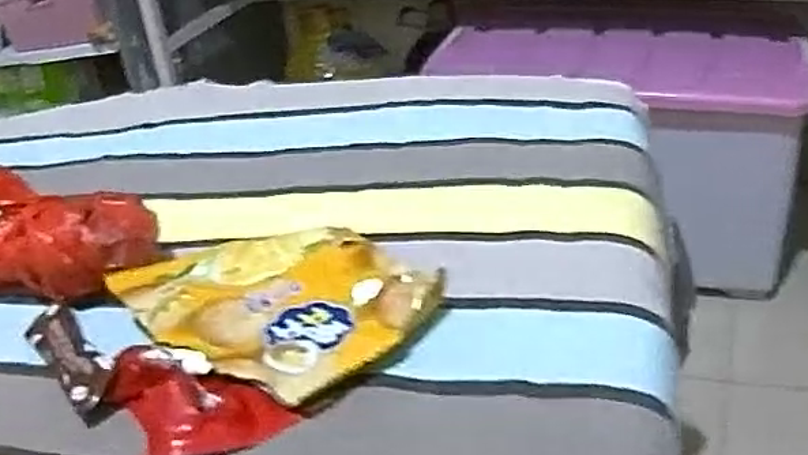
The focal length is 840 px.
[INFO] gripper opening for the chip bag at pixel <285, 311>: 0.112 meters.
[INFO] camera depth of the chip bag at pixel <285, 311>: 0.348 meters.
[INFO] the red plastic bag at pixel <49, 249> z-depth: 0.371 meters.
